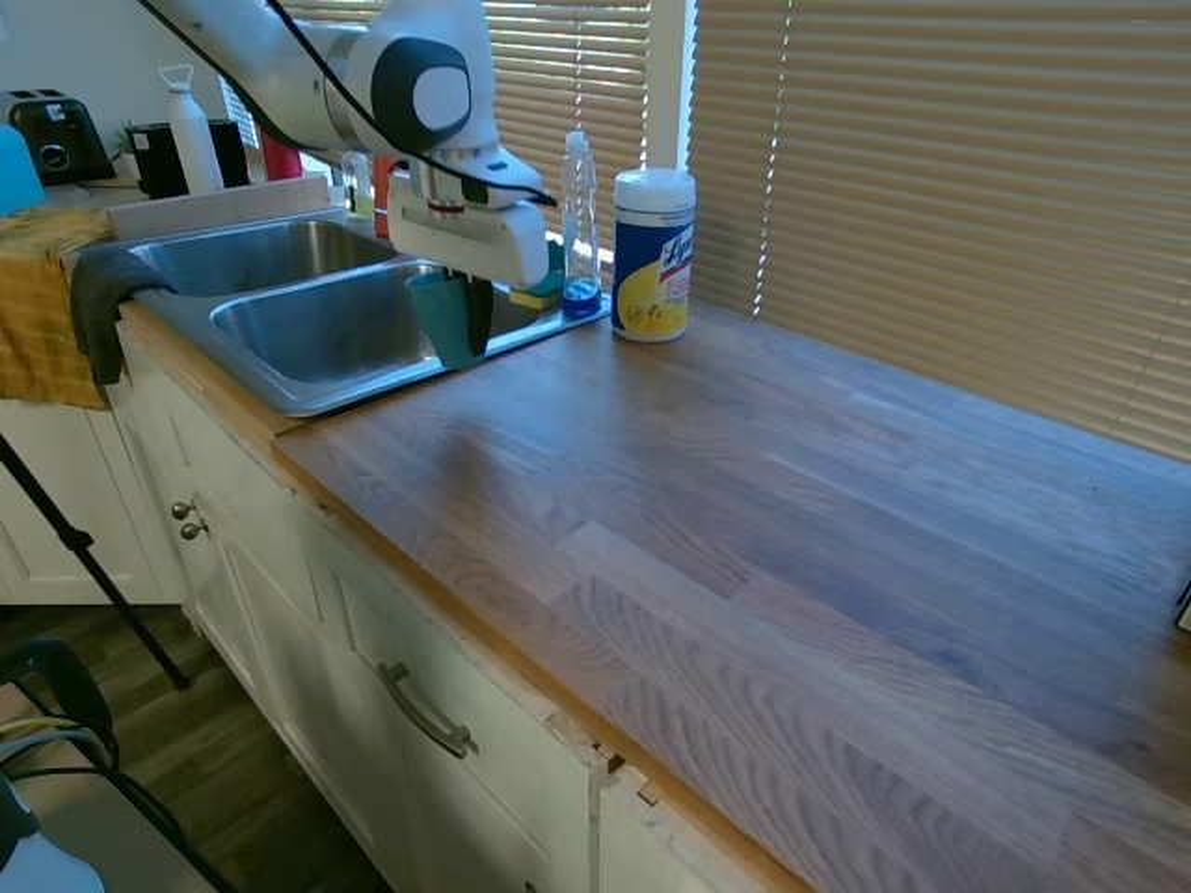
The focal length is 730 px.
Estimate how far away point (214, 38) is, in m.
0.532
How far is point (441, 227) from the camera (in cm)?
73.0
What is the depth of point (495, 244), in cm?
69.3
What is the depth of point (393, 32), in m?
0.548
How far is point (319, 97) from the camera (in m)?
0.567
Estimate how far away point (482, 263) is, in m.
0.716
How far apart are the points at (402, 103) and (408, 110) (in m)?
0.007
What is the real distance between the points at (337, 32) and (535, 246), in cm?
22.7
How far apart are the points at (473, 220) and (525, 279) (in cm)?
7.9
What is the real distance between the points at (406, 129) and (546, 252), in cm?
17.4
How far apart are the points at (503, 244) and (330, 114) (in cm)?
18.1
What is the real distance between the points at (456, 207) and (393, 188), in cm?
10.2
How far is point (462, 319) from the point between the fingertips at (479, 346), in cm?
3.8
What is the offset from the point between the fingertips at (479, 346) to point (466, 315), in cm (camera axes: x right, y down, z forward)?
-0.9, -3.0, -2.9
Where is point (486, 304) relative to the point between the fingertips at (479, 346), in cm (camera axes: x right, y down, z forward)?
1.4, -4.0, -3.8
